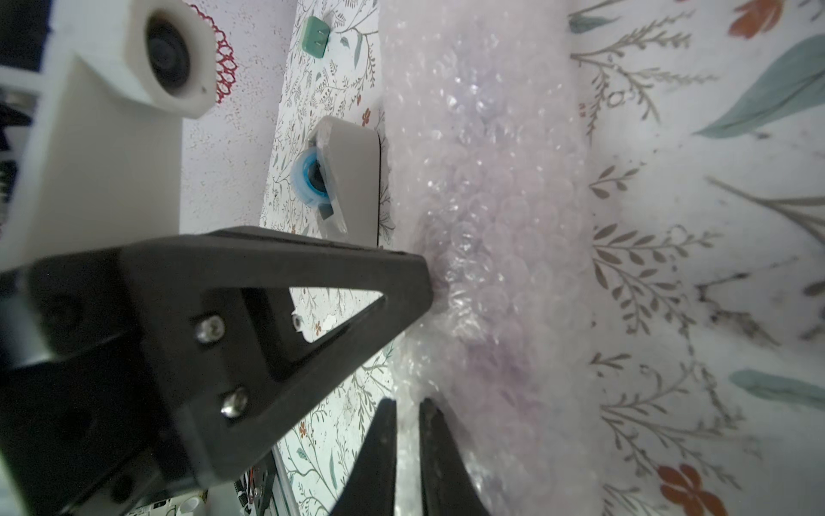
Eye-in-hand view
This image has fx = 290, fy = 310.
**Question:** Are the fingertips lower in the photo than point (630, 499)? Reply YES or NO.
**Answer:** NO.

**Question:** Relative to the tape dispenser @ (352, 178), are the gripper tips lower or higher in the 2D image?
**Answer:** Lower.

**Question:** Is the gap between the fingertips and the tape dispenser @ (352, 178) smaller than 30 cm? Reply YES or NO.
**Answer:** YES.

